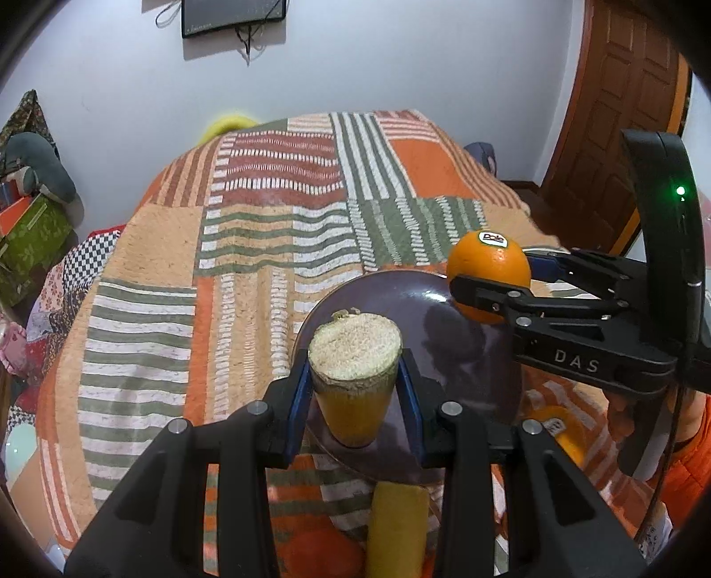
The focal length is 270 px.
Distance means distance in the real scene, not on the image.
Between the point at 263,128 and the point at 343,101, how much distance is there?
812 mm

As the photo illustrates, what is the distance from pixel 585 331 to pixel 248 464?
0.129 metres

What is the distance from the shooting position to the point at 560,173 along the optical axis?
4.947 feet

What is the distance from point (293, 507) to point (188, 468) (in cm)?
13.9

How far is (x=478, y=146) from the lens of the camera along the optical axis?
118.3 centimetres

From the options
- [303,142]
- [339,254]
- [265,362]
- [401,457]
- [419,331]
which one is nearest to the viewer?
[401,457]

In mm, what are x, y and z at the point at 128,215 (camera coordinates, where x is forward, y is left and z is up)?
(967, 1125, 352)

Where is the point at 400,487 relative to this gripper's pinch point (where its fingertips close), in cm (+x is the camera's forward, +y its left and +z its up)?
(0.3, -2.7, -8.8)

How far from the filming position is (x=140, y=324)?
0.208 metres

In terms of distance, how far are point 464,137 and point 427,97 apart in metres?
0.376

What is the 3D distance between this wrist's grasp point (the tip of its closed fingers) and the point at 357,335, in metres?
0.026

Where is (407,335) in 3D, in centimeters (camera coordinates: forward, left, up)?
(23.6, -4.5, -4.2)

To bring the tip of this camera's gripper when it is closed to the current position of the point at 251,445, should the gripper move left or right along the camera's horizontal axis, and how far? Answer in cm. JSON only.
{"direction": "left", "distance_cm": 2.8}

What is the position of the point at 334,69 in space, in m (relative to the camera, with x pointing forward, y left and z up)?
(0.883, 0.093, 0.919)

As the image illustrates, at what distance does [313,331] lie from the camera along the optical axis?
0.225 metres

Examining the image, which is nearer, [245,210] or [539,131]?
[245,210]

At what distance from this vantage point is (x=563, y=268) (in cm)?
14.8

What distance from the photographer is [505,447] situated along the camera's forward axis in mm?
61

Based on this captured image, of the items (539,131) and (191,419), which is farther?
(539,131)

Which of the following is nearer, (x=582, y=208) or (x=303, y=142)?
(x=303, y=142)

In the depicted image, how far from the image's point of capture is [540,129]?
4.617 ft

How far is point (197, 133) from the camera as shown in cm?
87.9

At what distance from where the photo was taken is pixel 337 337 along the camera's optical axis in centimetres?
11.0

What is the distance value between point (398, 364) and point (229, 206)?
0.307 m

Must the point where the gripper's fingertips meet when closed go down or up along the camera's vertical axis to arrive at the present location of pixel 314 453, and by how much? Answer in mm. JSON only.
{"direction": "down", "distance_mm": 81}

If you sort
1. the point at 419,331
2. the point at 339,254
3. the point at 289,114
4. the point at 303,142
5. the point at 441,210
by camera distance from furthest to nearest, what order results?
the point at 289,114 > the point at 303,142 > the point at 441,210 > the point at 339,254 > the point at 419,331

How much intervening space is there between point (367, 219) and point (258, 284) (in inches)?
6.35
